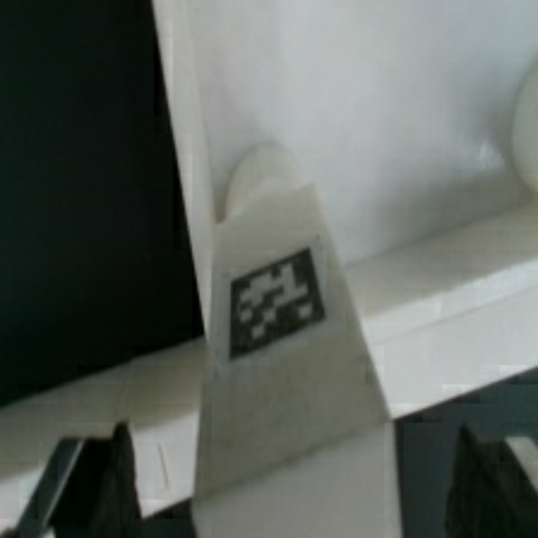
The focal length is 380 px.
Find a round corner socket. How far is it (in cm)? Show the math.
Pixel: (267, 171)
Opposite edges: (229, 188), (295, 158)
Size in pixels = √((295 − 229)² + (188 − 158)²) = 72 px
Physical size ≈ 2.5 cm
Distance from the camera = focal length × physical size ÷ size in pixels = 380 × 2.5 ÷ 72 = 13.2 cm
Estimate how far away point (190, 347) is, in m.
0.162
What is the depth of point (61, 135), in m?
0.139
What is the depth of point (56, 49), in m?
0.132
